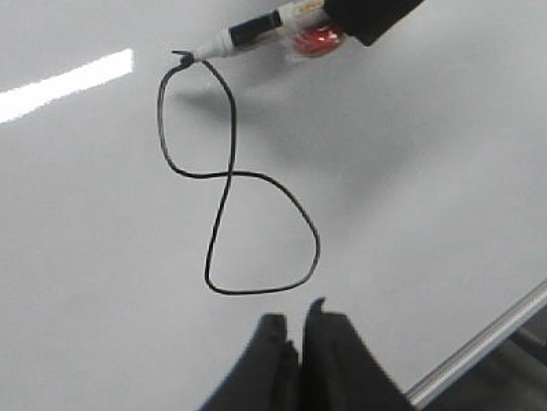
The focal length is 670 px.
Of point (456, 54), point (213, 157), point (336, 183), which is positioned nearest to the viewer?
point (213, 157)

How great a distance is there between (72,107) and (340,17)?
0.14 metres

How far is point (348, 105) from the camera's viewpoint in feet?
1.44

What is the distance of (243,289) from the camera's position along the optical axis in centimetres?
40.6

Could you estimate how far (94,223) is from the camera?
0.36 meters

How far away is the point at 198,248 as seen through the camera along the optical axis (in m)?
0.39

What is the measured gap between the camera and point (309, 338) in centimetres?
11.2

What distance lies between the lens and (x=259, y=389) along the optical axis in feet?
0.31

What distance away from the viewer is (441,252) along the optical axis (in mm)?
484

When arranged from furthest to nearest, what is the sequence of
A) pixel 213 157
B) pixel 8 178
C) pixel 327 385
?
pixel 213 157
pixel 8 178
pixel 327 385

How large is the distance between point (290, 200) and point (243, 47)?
0.358ft

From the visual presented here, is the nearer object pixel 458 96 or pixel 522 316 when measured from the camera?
pixel 458 96

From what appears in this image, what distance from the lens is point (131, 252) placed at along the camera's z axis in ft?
1.22

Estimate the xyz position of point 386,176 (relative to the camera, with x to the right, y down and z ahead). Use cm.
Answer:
(7.7, -2.0, 45.6)

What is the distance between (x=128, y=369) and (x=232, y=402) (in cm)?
29.5

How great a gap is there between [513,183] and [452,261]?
8.4 cm

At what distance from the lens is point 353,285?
0.45m

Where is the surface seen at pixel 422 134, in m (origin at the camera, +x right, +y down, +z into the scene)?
(0.105, -0.050, 0.469)

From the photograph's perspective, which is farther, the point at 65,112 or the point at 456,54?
the point at 456,54

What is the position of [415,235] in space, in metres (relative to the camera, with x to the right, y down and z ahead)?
(0.100, 0.021, 0.471)

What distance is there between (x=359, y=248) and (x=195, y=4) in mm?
185

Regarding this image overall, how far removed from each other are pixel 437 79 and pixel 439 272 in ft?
0.46

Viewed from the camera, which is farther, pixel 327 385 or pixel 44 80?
pixel 44 80
